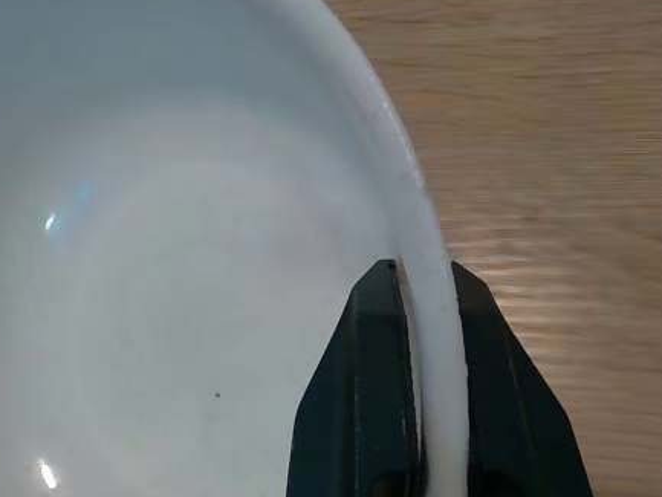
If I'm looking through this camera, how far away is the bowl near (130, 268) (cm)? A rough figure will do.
It's 13 centimeters away.
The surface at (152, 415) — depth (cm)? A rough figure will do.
13 centimeters or so.
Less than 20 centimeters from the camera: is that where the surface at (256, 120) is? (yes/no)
Yes.
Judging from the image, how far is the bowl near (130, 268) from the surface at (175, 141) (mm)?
roughly 28 millimeters
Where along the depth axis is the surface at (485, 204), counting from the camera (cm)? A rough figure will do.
Looks like 14 centimeters.
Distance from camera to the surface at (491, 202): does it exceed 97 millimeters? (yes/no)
Yes.
